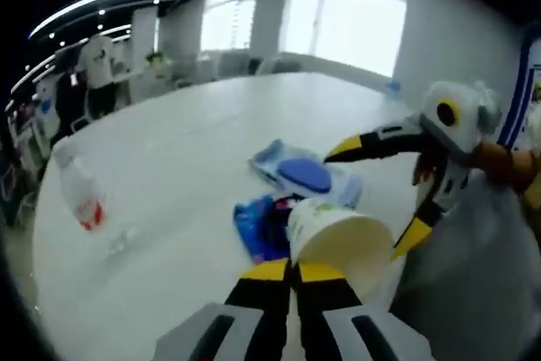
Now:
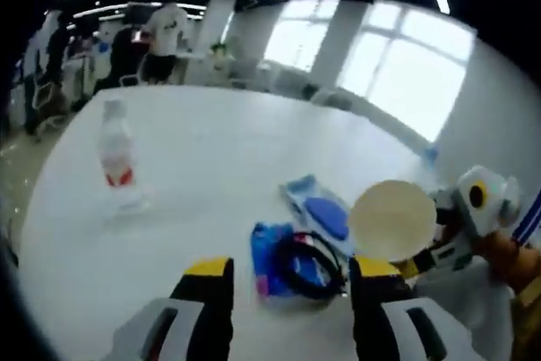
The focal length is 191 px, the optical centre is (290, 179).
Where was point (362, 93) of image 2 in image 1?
[306, 51]
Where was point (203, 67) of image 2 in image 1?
[145, 81]
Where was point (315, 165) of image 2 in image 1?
[278, 130]
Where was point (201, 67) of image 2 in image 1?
[143, 82]
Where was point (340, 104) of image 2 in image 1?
[288, 67]
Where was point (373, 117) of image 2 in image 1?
[325, 70]
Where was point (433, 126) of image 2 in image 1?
[387, 62]
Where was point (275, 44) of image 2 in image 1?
[208, 33]
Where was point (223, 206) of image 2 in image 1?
[199, 201]
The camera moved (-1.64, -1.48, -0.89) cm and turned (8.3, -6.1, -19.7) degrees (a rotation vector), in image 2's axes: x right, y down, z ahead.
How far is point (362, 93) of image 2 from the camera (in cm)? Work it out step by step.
In image 1: (306, 51)
Lens distortion: too large to triangulate
Depth ≈ 242.4 cm
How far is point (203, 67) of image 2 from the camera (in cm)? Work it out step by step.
In image 1: (145, 81)
Lens distortion: too large to triangulate
Depth ≈ 240.6 cm
